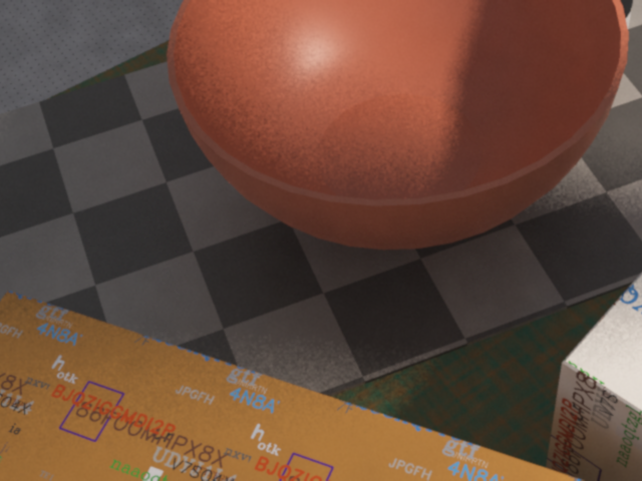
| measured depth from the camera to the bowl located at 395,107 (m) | 0.545 |
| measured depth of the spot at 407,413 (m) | 0.446 |
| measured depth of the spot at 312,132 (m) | 0.537 |
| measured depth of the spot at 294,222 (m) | 0.444 |
